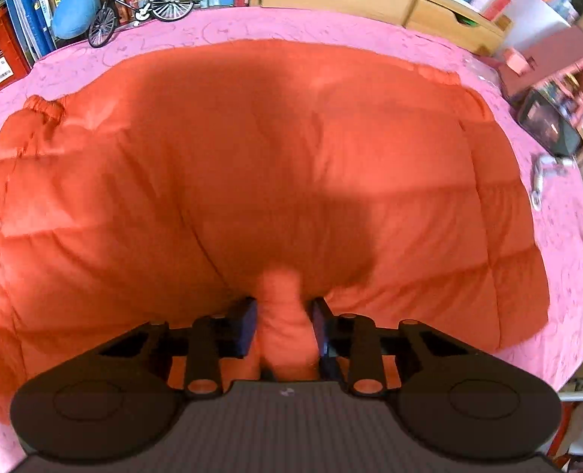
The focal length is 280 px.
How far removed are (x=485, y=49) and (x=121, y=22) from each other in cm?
62.7

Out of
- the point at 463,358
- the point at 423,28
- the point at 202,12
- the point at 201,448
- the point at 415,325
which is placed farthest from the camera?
the point at 423,28

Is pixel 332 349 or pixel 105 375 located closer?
pixel 105 375

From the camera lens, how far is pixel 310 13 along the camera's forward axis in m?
0.31

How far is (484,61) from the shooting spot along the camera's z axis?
14.49 inches

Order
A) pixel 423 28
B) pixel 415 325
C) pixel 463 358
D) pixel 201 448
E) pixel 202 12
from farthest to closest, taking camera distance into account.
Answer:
pixel 423 28
pixel 202 12
pixel 415 325
pixel 463 358
pixel 201 448

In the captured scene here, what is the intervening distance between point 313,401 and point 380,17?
0.48m

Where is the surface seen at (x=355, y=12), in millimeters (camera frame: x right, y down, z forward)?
(99, -336, 317)

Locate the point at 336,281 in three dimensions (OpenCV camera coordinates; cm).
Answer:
(2.4, 2.4, 14.9)

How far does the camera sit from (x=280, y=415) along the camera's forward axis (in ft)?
0.17

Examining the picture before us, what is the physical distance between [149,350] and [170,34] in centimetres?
36.4

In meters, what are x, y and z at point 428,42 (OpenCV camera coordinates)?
(0.228, -0.321, 0.343)

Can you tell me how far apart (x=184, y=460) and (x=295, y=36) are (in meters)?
0.38

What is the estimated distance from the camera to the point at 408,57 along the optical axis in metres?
0.31

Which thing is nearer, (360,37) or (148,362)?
(148,362)

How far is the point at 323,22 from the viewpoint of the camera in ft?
1.00

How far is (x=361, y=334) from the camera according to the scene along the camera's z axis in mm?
85

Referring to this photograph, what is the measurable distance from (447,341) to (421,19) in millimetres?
485

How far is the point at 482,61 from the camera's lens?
14.50 inches

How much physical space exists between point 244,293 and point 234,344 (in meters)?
0.06

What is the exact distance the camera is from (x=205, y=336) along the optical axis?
0.267ft

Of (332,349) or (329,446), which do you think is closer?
(329,446)

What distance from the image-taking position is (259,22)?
0.941ft
